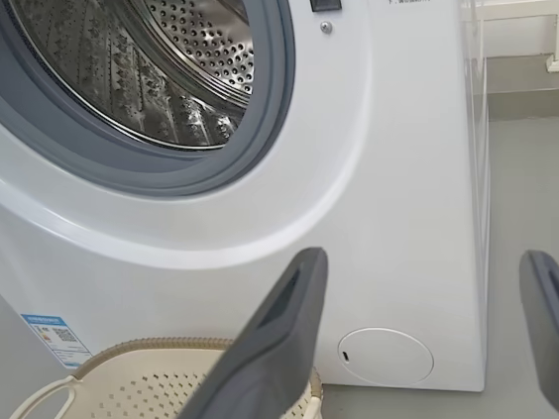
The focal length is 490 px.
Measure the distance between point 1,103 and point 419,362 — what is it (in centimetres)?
45.8

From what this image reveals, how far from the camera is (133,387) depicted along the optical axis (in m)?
0.59

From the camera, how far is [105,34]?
57.5 centimetres

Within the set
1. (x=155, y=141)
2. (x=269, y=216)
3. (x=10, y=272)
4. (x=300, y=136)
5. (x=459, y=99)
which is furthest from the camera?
(x=10, y=272)

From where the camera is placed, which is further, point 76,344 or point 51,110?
point 76,344

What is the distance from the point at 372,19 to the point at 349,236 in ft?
0.61

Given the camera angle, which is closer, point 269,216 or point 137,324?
point 269,216

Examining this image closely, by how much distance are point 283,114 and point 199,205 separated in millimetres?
137

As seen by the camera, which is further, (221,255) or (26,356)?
(26,356)

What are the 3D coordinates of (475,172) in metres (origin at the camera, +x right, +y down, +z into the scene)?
(0.156, -0.029, 0.374)

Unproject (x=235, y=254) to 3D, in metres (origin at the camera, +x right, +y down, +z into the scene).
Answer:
(-0.040, 0.042, 0.495)

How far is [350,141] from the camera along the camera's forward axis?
1.241ft

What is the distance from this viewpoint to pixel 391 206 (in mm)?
387

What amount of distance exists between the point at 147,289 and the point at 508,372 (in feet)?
1.33

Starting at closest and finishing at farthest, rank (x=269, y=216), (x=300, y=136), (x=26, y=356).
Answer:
(x=300, y=136), (x=269, y=216), (x=26, y=356)

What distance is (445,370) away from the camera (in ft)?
1.61

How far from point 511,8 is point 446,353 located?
2.579 feet

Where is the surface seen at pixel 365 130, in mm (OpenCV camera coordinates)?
(62, -58, 356)

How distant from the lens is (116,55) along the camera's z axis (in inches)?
22.87

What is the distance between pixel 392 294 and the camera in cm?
44.7

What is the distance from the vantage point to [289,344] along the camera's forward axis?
2.93 inches

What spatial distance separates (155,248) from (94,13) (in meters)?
0.26

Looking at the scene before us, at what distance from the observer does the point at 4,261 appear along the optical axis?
0.62 m
